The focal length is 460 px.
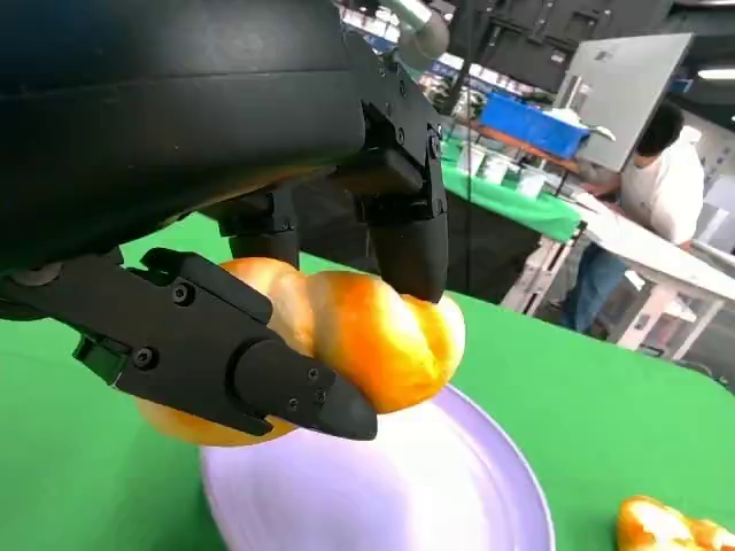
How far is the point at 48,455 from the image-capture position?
0.210 meters

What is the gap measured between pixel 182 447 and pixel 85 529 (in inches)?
2.24

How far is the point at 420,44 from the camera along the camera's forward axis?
4.918 ft

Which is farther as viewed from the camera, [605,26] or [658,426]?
[605,26]

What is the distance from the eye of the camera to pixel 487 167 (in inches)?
38.71

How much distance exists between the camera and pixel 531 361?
471mm

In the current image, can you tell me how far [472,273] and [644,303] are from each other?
496 mm

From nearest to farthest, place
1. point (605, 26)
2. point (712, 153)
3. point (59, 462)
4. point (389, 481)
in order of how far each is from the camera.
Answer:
point (59, 462) → point (389, 481) → point (605, 26) → point (712, 153)

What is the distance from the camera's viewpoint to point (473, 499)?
0.889ft

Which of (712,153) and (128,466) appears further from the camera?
(712,153)

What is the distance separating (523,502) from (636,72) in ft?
4.486

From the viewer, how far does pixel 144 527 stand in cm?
19.6

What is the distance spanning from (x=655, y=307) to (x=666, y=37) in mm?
717

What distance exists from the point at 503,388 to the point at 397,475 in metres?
0.172

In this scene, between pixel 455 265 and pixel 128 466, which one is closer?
pixel 128 466

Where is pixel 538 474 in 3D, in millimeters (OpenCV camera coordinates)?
(116, 140, 316)

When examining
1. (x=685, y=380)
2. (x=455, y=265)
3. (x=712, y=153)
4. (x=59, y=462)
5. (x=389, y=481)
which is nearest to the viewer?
(x=59, y=462)

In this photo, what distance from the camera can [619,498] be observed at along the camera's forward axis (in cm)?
32.4

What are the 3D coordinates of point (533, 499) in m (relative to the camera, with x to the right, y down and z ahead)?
(0.094, 0.131, 0.263)

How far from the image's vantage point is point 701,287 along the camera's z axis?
109.5cm

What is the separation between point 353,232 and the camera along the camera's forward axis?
3.340 ft

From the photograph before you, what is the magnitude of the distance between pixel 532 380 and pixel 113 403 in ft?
1.152

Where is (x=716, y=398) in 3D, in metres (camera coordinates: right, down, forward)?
(0.422, 0.151, 0.551)
